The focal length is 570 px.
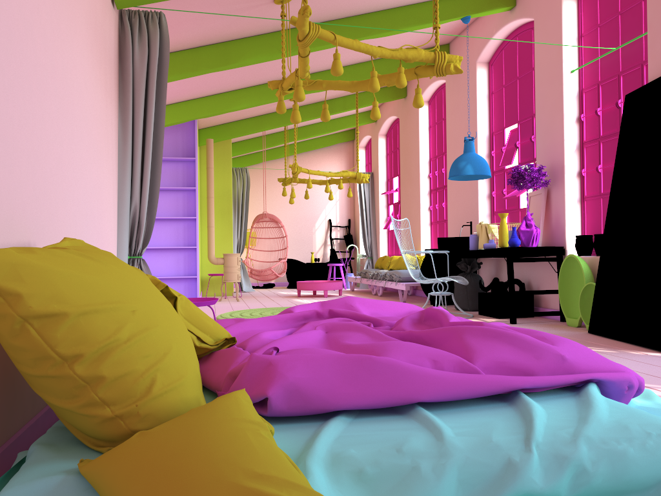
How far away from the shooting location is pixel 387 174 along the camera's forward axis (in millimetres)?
13049

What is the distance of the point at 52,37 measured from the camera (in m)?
2.63

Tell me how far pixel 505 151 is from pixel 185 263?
5.19 m

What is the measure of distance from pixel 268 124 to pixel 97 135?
708cm

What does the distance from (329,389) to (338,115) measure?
1148cm

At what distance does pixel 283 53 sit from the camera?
5664mm

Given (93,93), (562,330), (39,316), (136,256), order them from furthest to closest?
(562,330) > (136,256) > (93,93) > (39,316)

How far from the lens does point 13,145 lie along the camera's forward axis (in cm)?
209

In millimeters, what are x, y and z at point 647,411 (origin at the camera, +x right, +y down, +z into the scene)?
(1460, 719, 2634)

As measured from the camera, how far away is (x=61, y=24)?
279cm

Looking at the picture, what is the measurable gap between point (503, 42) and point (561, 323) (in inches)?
161

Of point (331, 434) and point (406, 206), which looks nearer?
point (331, 434)

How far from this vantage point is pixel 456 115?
8.94 m

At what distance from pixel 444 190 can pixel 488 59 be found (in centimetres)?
242

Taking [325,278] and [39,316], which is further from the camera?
[325,278]

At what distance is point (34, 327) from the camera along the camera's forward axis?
4.64 ft

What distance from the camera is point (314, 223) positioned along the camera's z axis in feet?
49.3

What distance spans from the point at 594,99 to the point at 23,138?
5669 millimetres

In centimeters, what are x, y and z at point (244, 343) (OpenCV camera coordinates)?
(-34, 35, 226)

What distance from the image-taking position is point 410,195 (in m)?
11.0

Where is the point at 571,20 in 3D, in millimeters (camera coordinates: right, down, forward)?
(2642, -2559, 6274)

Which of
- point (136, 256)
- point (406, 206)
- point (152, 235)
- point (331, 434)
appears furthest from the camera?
point (406, 206)

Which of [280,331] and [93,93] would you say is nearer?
[280,331]
